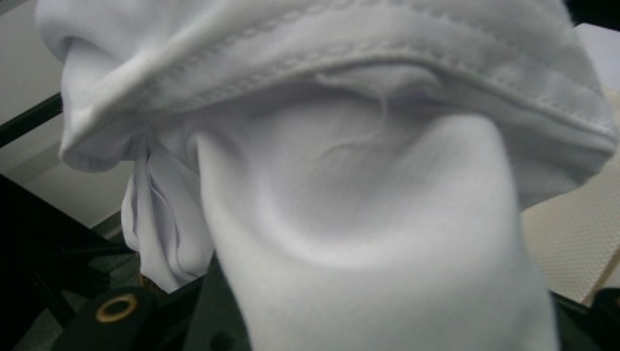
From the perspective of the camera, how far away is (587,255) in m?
0.304

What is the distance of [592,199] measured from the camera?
30.9 cm

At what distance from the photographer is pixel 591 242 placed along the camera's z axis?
1.000ft

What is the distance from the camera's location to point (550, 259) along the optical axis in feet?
1.049

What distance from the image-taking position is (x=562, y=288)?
12.26 inches

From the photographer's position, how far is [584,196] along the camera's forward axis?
0.313 metres
